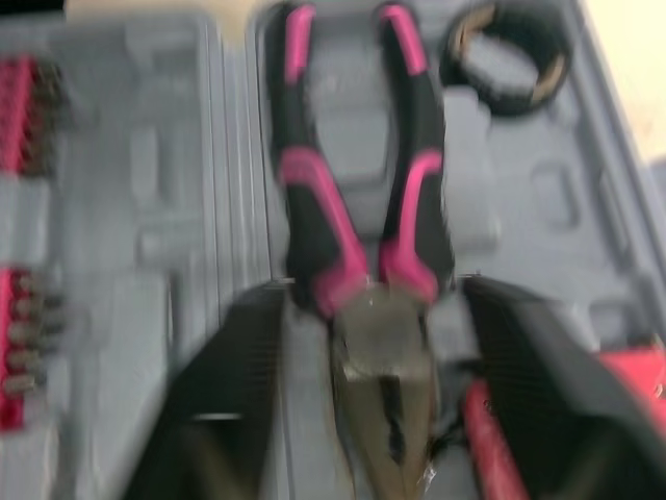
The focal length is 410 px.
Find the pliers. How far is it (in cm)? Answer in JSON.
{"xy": [382, 365], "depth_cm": 10.6}
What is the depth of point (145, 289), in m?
0.132
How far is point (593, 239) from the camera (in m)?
0.137
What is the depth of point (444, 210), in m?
0.139
